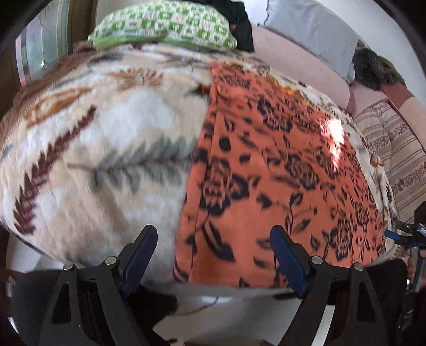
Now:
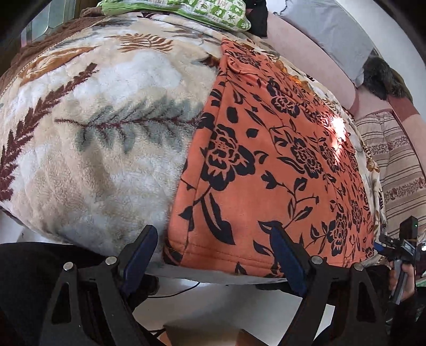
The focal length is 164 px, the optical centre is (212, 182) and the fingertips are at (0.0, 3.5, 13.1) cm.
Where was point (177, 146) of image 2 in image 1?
[177, 182]
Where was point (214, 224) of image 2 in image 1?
[215, 247]
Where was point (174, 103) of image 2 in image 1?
[171, 142]
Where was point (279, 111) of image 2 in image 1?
[271, 129]
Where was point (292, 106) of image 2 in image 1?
[284, 121]
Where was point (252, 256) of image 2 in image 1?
[253, 270]
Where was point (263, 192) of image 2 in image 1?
[259, 212]
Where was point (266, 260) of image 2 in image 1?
[267, 272]
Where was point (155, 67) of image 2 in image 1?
[150, 108]
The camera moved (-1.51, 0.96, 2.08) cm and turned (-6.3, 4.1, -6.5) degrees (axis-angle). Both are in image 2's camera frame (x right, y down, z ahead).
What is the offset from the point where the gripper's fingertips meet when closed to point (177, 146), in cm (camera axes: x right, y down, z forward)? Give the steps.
Same point in image 1: (177, 182)
Lens distortion: too large to triangulate
Estimated depth: about 13.7 cm
Right of the camera: about -3.0 cm
Down from the camera: about -3.2 cm
From the fingertips = (right, down, depth) - fingertips = (-3.0, -3.2, 13.7) - (0.0, 3.5, 13.1) = (-3.0, -6.7, 0.6) cm
Between the fingers? no
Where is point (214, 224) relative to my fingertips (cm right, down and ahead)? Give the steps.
Same point in image 1: (215, 247)
Lens distortion: small
With the camera's turn undone = (215, 247) rotated by (6.3, -4.1, 6.5) degrees = (197, 226)
Parallax in x = 197 - 214 = -17 px
Pixels from centre = 197 - 212 = -15 px
Depth = (focal length * move right - pixels from centre * move ahead) / parallax = (164 * (-1.51) - (-15) * 2.08) / (-17) = (-247.64 - (-31.2)) / (-17) = -216.44 / (-17) = 12.7 cm
Right of the camera = (x - centre x) * depth / focal length = (214 - 212) * 12.7 / 164 = 0.2 cm
Down from the camera = (y - centre y) * depth / focal length = (224 - 182) * 12.7 / 164 = 3.3 cm
From the fingertips = (right, down, depth) - fingertips = (0.2, 3.3, 12.7) - (0.0, 3.5, 13.1) = (0.2, -0.2, -0.4) cm
Between the fingers? yes
